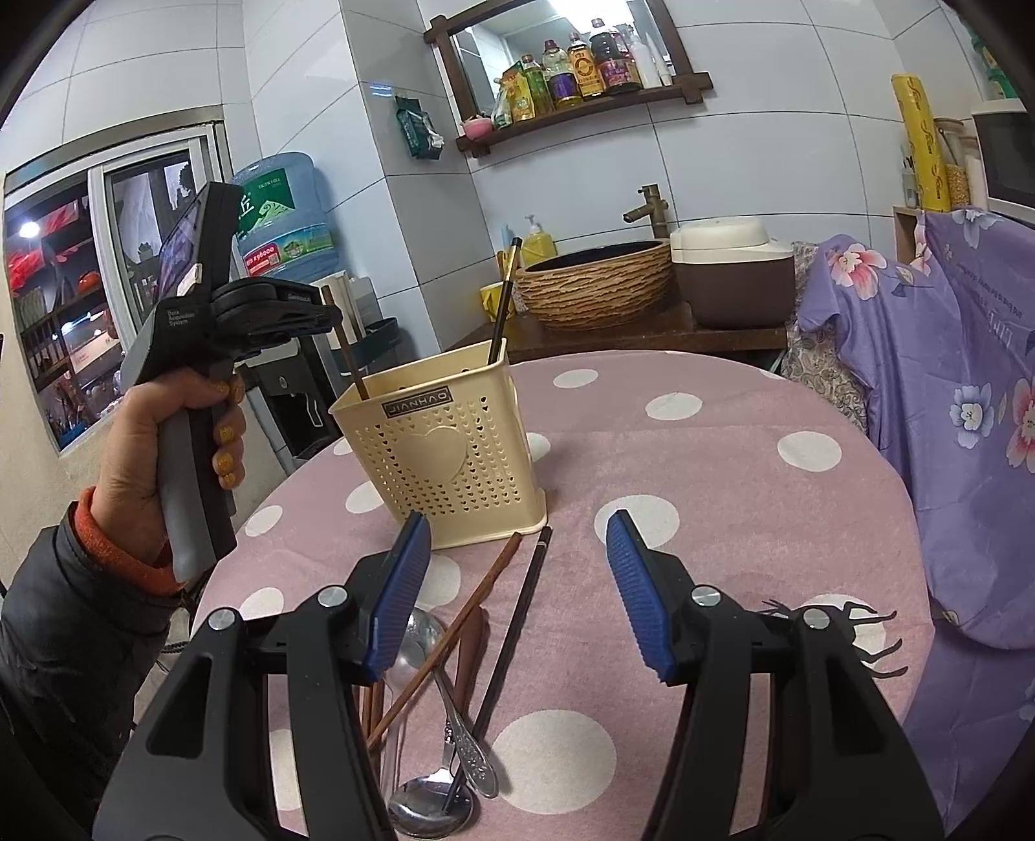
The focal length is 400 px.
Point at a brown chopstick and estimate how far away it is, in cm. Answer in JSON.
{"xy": [440, 652], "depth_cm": 23.3}
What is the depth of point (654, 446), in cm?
39.3
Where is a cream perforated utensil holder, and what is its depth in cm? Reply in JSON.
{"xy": [440, 442], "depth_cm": 29.2}
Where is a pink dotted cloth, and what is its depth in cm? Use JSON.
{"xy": [742, 474], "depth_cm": 31.6}
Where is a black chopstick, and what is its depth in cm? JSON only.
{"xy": [530, 585], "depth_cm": 27.7}
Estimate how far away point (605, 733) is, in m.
0.164
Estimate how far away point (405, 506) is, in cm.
32.7
